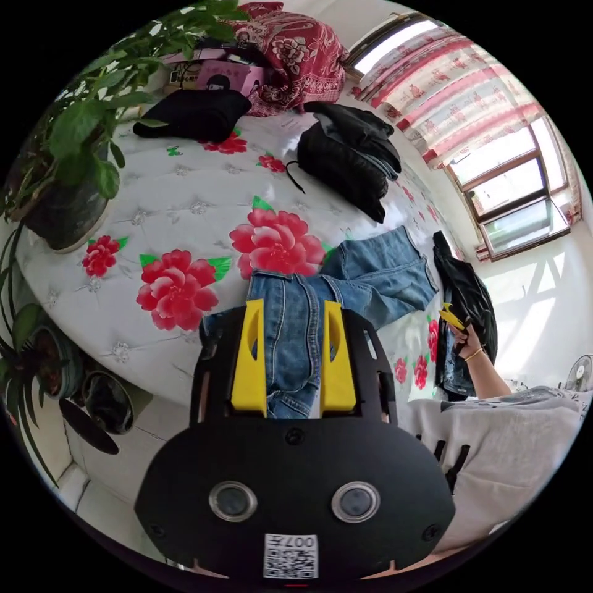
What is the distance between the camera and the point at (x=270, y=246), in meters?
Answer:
0.361
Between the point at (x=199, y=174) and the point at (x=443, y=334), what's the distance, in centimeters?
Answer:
120.6
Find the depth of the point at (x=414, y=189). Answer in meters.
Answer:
1.282
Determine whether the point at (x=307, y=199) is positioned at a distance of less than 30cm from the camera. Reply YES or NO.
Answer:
NO
